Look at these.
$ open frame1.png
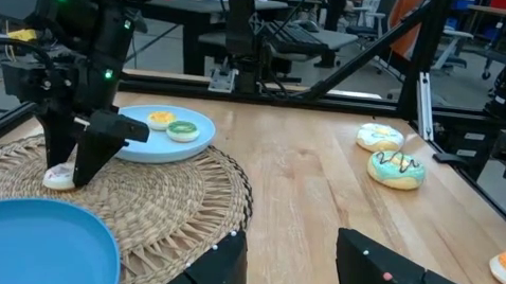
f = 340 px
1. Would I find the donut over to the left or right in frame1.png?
left
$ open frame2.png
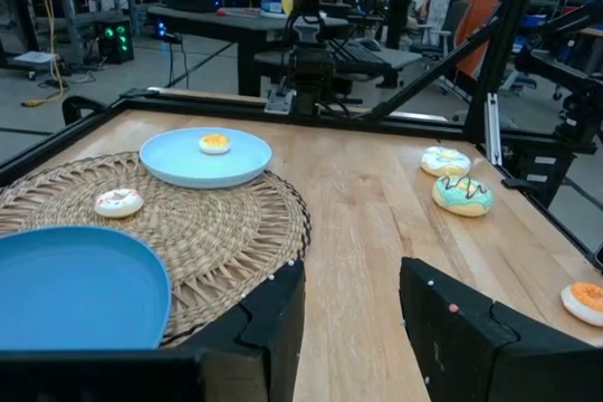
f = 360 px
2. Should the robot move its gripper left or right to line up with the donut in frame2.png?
right
